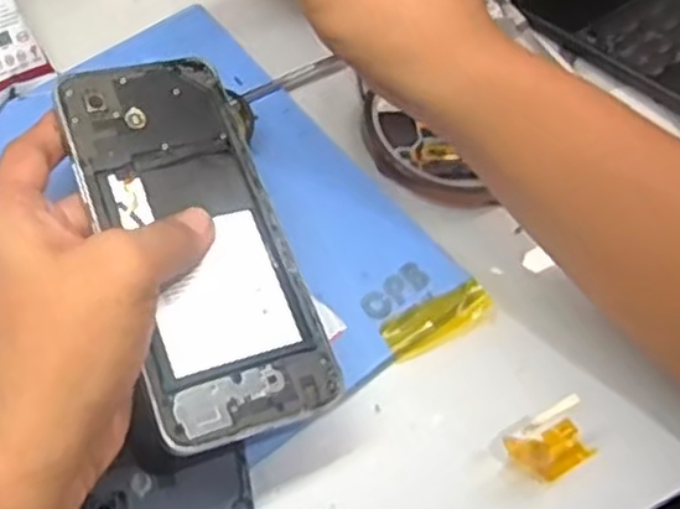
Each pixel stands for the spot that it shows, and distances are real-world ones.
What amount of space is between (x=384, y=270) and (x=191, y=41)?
0.168 metres

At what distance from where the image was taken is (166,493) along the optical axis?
1.116 feet

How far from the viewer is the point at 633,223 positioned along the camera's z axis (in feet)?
1.128

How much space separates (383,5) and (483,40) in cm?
4.1

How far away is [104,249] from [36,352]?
4.0 cm

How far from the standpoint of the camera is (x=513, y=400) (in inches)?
15.59

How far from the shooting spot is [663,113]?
488 mm

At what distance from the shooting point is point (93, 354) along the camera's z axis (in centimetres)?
26.6

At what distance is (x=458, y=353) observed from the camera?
1.314 feet

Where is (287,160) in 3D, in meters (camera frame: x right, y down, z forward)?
(-0.027, -0.048, 0.425)

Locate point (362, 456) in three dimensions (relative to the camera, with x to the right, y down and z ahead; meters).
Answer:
(0.007, 0.085, 0.374)

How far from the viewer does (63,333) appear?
26.6 cm

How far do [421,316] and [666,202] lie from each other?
0.116 meters

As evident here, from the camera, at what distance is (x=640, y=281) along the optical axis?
0.354m

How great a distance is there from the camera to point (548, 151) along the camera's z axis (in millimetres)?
337

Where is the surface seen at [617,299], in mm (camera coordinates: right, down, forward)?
(109, 16, 365)

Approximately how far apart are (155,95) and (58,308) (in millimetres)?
129

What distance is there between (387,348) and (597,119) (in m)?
0.132
